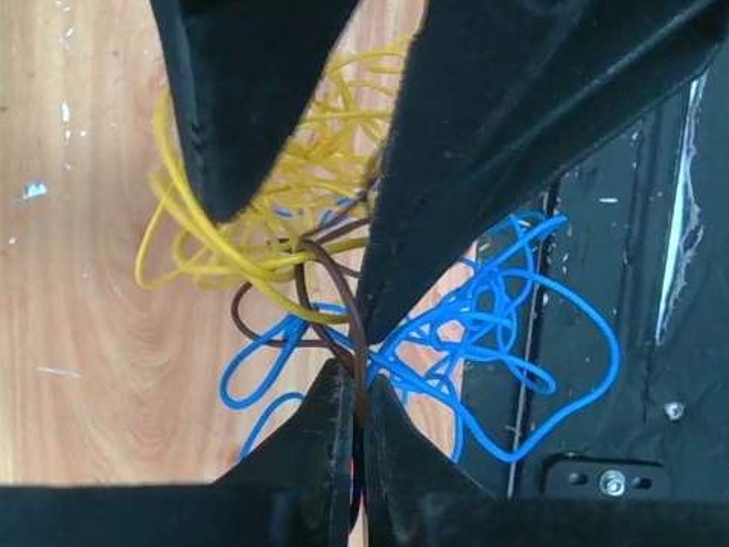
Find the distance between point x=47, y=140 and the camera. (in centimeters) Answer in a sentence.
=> From the lens, point x=47, y=140 is about 32.8 centimeters away.
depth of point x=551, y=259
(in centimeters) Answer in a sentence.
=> From where the picture was taken, point x=551, y=259 is about 34.5 centimeters away.
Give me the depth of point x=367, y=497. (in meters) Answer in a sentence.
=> The camera sees point x=367, y=497 at a depth of 0.077 meters.
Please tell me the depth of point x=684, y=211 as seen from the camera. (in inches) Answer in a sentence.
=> From the lens, point x=684, y=211 is about 13.4 inches away.
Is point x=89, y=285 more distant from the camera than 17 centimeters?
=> Yes.
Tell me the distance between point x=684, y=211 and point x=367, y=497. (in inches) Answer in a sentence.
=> The direct distance between point x=684, y=211 and point x=367, y=497 works out to 12.5 inches.
